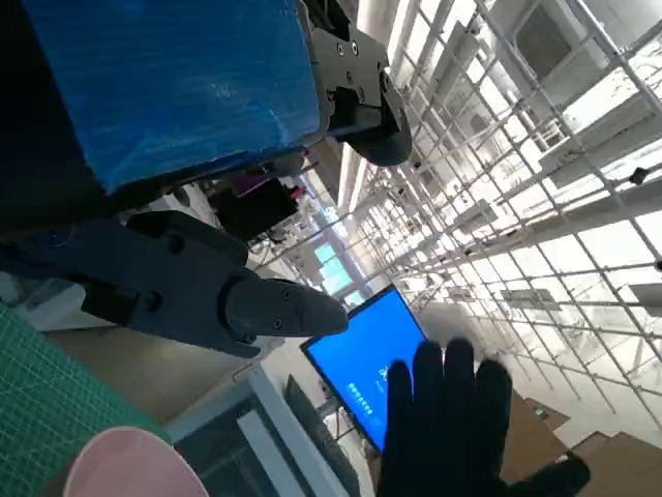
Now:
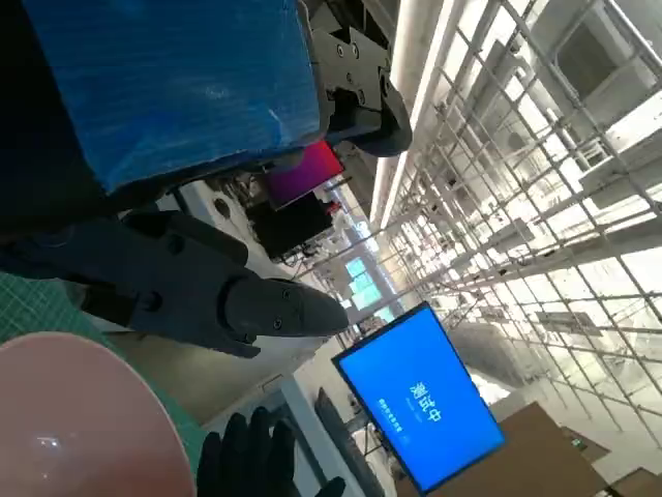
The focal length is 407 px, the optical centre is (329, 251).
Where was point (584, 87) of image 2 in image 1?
[542, 69]
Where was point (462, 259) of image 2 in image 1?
[429, 241]
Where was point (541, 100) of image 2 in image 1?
[501, 82]
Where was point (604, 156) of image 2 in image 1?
[561, 137]
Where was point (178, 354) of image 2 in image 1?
[145, 349]
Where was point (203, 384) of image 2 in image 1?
[171, 378]
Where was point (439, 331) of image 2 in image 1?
[406, 313]
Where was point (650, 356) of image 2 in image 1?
[605, 327]
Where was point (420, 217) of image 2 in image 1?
[387, 201]
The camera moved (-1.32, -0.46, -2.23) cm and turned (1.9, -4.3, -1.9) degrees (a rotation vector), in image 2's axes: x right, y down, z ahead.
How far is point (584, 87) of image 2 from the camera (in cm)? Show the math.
Match in image 1: (542, 69)
Lens distortion: small
Corrected for the turn = (542, 69) rotated by (-1.9, 4.3, 1.9) degrees = (585, 85)
Disparity in y = 85 - 87 = -2 px, too small to triangulate
Estimated depth ≈ 286.3 cm
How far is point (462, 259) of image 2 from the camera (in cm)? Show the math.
Match in image 1: (429, 241)
Lens distortion: small
Corrected for the turn = (429, 241) rotated by (-1.9, 4.3, 1.9) degrees = (462, 258)
Disparity in y = 258 - 259 = -1 px, too small to triangulate
Estimated depth ≈ 594.6 cm
